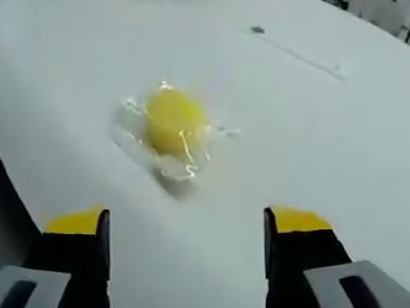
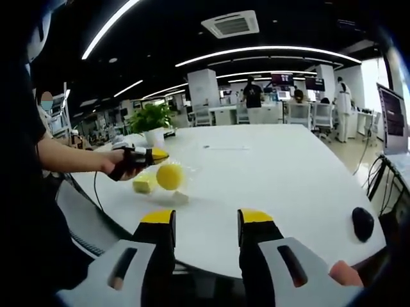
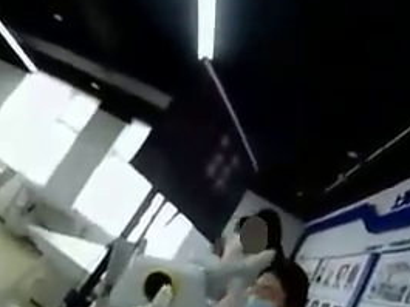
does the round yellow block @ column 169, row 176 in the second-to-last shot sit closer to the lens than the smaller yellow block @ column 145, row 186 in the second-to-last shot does Yes
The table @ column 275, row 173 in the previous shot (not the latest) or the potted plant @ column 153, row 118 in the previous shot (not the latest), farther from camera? The potted plant
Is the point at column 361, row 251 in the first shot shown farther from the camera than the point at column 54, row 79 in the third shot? No
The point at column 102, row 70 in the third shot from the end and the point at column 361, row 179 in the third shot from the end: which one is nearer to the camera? The point at column 361, row 179 in the third shot from the end
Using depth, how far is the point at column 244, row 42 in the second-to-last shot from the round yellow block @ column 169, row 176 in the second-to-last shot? 4.291 m
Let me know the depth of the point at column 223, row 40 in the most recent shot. 2.799 m
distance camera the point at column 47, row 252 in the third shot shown 1.899 m
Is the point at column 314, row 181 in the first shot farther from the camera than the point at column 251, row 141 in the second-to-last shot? No
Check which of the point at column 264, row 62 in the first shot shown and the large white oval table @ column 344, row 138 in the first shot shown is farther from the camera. The point at column 264, row 62 in the first shot shown
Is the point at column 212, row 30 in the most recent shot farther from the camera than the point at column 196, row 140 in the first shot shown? Yes
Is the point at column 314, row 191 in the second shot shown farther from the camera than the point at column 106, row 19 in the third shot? No
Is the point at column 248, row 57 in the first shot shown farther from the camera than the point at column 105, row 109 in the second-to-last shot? No
